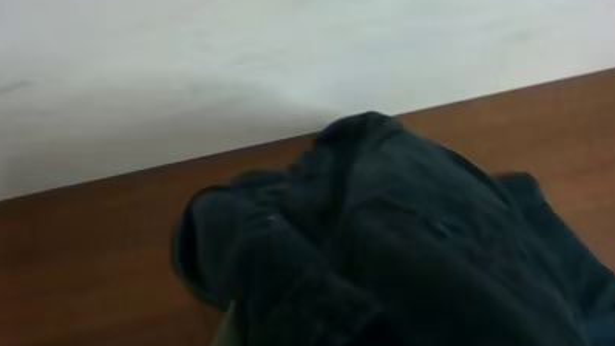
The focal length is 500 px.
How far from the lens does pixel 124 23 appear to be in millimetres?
338

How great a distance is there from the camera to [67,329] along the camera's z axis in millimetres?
451

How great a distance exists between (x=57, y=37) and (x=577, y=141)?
20.16 inches

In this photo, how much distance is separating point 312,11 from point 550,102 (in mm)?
332

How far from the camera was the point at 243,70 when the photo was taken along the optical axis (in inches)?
16.46

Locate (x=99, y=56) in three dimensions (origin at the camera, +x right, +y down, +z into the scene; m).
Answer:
(-0.155, -0.087, 0.359)

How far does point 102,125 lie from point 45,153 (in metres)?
0.068

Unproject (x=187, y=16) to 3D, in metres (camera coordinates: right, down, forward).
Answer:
(-0.086, -0.112, 0.348)

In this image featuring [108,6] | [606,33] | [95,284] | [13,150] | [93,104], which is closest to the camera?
[108,6]

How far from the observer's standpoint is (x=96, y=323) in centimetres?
45.5

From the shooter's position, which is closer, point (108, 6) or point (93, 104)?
point (108, 6)

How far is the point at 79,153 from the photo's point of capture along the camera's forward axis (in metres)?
0.466

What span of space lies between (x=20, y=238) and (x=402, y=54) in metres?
0.415

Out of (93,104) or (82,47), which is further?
(93,104)

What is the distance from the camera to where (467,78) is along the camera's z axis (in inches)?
20.70

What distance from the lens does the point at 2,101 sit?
0.374 metres

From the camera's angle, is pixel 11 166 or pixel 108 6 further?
pixel 11 166

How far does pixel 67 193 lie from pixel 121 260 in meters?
0.099

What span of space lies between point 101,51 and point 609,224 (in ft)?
1.611

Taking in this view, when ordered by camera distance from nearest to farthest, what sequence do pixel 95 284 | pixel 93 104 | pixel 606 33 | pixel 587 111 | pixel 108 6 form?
pixel 108 6 → pixel 93 104 → pixel 95 284 → pixel 606 33 → pixel 587 111

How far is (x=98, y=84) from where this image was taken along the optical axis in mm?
386

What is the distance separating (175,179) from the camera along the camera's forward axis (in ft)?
1.706

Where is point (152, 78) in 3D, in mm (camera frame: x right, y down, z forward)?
(-126, -77, 396)
